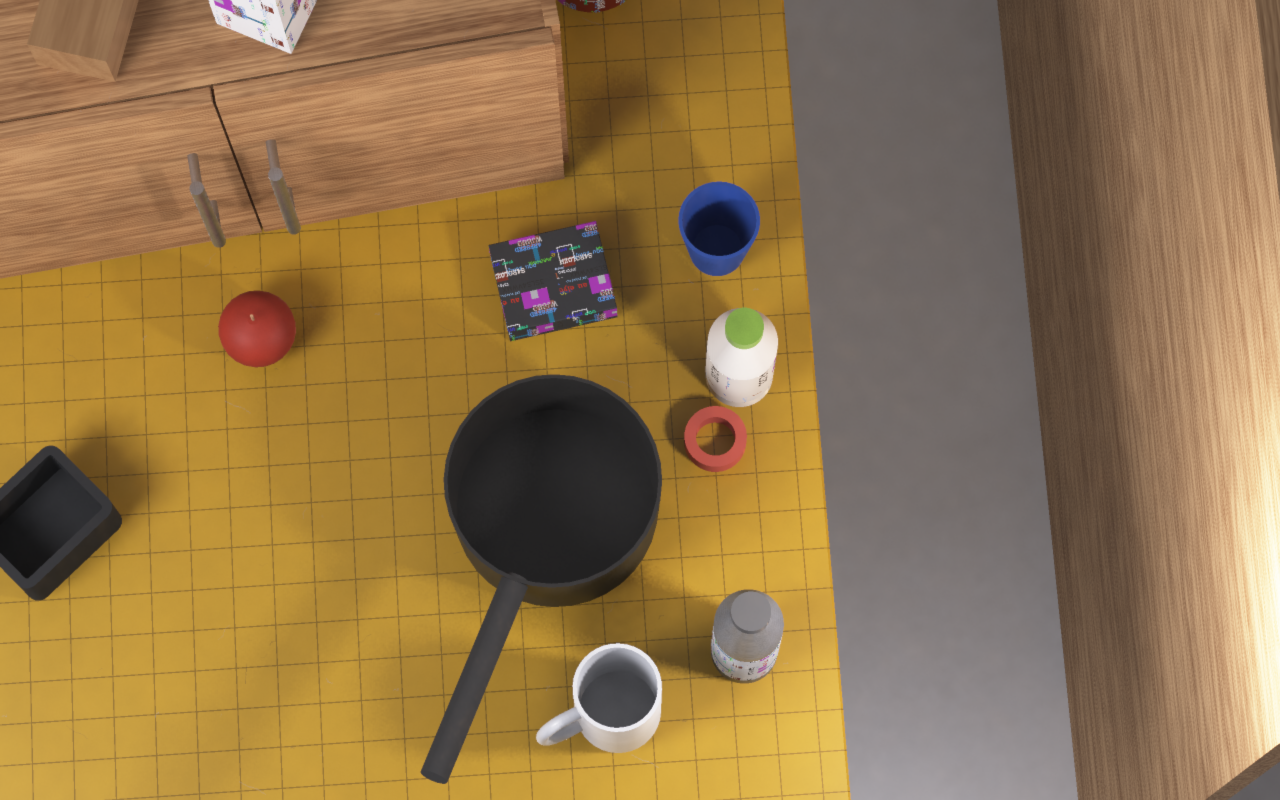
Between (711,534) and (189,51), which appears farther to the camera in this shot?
(711,534)

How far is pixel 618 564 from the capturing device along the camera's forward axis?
99.39 inches

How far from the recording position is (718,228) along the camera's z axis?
8.814ft

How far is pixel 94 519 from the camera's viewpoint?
8.456 ft

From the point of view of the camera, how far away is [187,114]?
2392 millimetres

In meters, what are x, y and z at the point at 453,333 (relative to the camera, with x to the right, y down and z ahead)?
(-0.152, -0.054, 2.669)

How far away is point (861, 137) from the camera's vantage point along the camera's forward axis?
349.9cm

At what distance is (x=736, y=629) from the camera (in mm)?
2457

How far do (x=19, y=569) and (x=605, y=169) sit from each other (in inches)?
22.72

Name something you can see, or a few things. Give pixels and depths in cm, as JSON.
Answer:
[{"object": "box", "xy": [553, 281], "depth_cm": 264.8}, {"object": "bottle", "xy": [746, 636], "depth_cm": 245.8}]

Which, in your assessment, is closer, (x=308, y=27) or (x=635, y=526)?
(x=308, y=27)

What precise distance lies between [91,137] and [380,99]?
215 mm

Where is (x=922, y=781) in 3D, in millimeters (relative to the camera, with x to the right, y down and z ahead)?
(288, 388, 3329)

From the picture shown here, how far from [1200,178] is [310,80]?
2.196 ft

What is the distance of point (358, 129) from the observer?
2.491 metres

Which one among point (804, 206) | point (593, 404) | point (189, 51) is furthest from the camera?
point (804, 206)

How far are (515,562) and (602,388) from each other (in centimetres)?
16.7

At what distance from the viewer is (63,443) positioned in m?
2.646
